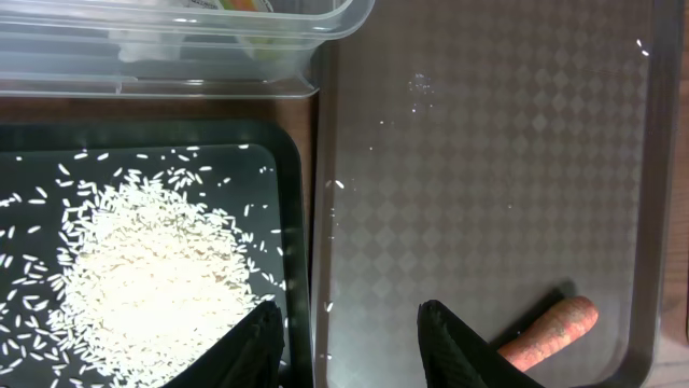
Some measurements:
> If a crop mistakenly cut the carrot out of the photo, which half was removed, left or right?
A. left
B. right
B. right
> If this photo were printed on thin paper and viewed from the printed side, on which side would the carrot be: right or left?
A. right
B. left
A. right
